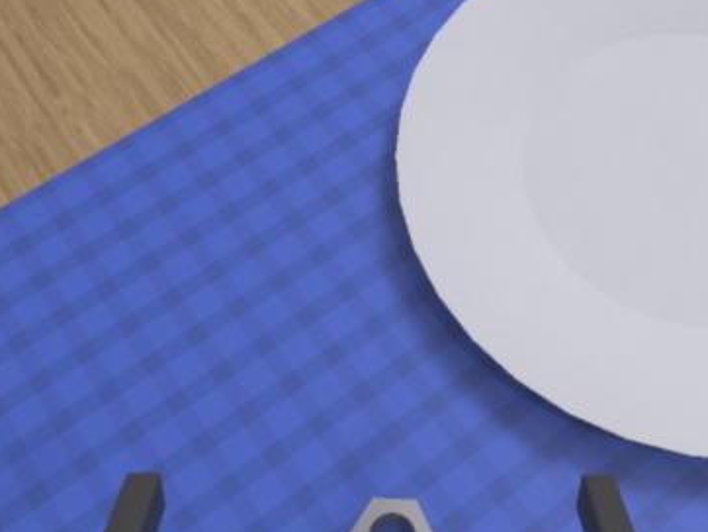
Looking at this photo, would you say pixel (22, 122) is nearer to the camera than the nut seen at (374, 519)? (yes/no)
No
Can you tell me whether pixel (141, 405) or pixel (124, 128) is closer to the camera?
Pixel (141, 405), it seems.
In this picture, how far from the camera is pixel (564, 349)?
Somewhere near 28.6 centimeters.
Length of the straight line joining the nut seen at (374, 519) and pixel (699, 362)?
Roughly 13.2 centimeters.
